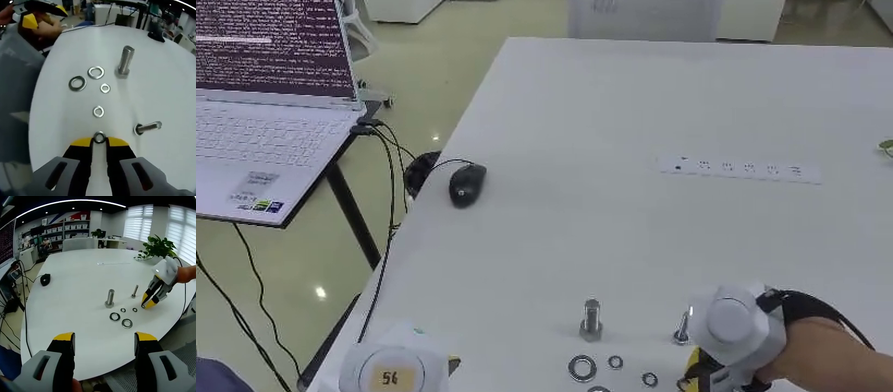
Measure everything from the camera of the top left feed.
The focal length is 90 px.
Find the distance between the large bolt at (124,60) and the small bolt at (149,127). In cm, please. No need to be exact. About 11 centimetres.
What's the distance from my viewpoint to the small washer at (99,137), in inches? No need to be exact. About 5 inches.
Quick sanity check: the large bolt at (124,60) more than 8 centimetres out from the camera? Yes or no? Yes.
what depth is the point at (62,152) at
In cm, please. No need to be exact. About 11 centimetres.
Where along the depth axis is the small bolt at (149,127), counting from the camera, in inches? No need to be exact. About 4 inches.
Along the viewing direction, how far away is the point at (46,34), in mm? About 354 millimetres.
